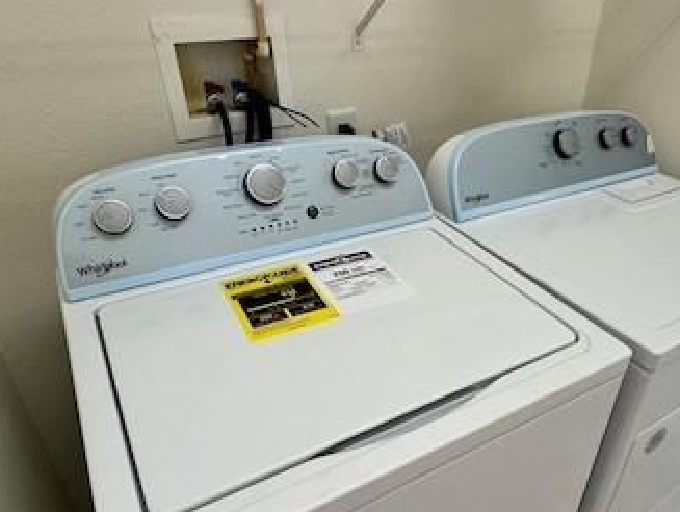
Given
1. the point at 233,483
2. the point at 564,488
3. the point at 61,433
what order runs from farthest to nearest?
the point at 61,433
the point at 564,488
the point at 233,483

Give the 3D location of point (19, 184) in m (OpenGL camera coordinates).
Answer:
(-0.62, 0.13, -1.18)

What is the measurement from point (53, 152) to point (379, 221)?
670 millimetres

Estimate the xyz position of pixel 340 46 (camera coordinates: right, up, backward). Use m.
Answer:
(0.02, 0.50, -1.32)

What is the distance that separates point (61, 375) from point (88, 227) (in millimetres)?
624

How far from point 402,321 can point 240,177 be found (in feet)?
1.39

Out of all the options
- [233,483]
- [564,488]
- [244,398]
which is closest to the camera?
[233,483]

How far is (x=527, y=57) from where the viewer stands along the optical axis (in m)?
1.59

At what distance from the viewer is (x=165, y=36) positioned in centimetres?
117

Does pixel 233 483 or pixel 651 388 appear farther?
pixel 651 388

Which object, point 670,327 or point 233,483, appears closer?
point 233,483

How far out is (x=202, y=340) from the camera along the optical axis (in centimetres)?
83

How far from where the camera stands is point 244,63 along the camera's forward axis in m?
1.29

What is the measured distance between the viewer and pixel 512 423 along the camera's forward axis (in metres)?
0.67

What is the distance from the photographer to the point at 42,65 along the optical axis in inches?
43.9

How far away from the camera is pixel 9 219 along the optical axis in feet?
3.93

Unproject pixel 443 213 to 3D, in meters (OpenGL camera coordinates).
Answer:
(0.26, 0.10, -1.22)

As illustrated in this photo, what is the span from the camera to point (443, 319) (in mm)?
833

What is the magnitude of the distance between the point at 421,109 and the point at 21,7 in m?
0.90

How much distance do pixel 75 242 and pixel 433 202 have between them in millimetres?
730

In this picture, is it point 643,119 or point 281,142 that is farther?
point 643,119

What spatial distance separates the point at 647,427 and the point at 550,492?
232mm

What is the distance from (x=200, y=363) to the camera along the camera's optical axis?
78 cm
